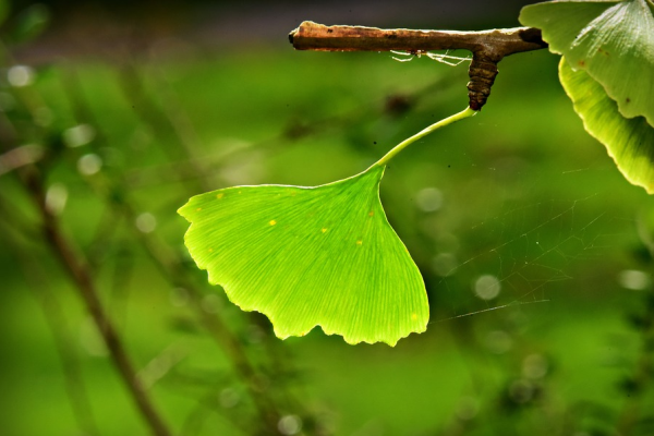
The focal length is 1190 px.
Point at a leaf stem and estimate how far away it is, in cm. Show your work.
Position in the image: (423, 134)
Edge pixels: (371, 167), (473, 109)
Size in pixels = √((473 − 371)² + (167 − 109)²) = 117 px
Actual size ≈ 2.6 cm
Distance = focal length × actual size / size in pixels = 1190 × 2.6 / 117 = 26.4 cm
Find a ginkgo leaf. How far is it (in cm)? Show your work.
Position in the image: (310, 257)
Edge pixels: (179, 212), (427, 303)
Size in pixels = √((427 − 179)² + (303 − 212)²) = 264 px
Actual size ≈ 6.6 cm
Distance = focal length × actual size / size in pixels = 1190 × 6.6 / 264 = 29.8 cm
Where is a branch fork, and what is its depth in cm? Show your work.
Position in the image: (426, 43)
Edge pixels: (289, 34), (544, 47)
Size in pixels = √((544 − 289)² + (47 − 34)²) = 255 px
Actual size ≈ 5.9 cm
Distance = focal length × actual size / size in pixels = 1190 × 5.9 / 255 = 27.5 cm
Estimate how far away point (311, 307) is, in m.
0.295
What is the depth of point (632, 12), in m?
0.267
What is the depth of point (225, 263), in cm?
29.4
